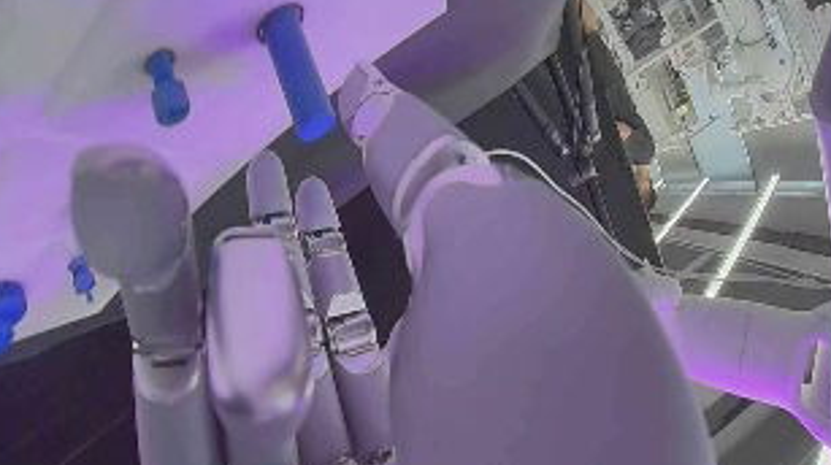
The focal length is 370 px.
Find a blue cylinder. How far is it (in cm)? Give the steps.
Location: (282, 31)
Endpoints: (275, 8), (316, 139)
Span in the image = √((316 − 275)² + (139 − 8)²) = 137 px
True span ≈ 4.8 cm
Distance = focal length × true span / span in the image = 370 × 4.8 / 137 = 13.0 cm
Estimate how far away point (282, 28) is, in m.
0.129
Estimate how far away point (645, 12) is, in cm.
278.3
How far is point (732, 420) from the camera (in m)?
2.624
